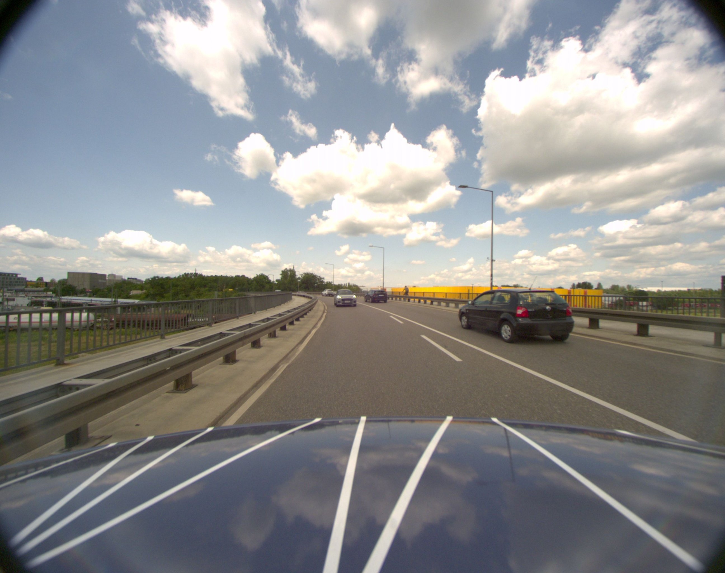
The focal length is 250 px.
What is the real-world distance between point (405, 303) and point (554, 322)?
20058 mm

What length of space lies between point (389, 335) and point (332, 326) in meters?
3.54

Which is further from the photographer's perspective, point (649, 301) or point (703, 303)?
point (649, 301)

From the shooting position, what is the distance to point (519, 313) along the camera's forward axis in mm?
6351

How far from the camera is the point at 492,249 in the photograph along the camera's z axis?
18.2 meters

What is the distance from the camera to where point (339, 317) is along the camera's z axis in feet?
50.0

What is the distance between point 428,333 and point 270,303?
462 inches

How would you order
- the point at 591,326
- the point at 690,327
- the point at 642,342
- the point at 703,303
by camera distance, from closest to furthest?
the point at 591,326
the point at 690,327
the point at 642,342
the point at 703,303

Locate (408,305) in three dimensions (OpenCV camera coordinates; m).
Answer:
(3.94, 1.46, 22.36)

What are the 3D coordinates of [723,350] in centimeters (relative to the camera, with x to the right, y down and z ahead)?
(809, 138, 573)

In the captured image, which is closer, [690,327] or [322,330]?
[690,327]

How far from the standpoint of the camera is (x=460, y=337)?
852 cm

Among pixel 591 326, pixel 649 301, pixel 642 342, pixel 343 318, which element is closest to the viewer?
pixel 591 326

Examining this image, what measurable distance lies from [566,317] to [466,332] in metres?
4.23

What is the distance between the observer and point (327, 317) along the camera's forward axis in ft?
49.9

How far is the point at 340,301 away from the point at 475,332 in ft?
46.2

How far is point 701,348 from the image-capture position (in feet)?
19.5

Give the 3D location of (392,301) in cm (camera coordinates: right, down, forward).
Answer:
(325, 142, 2921)

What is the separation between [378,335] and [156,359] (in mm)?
6181

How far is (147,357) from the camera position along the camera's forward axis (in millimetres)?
5688

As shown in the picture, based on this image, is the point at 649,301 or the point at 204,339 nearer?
the point at 204,339

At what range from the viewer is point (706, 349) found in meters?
5.74

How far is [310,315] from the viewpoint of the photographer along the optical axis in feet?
49.3
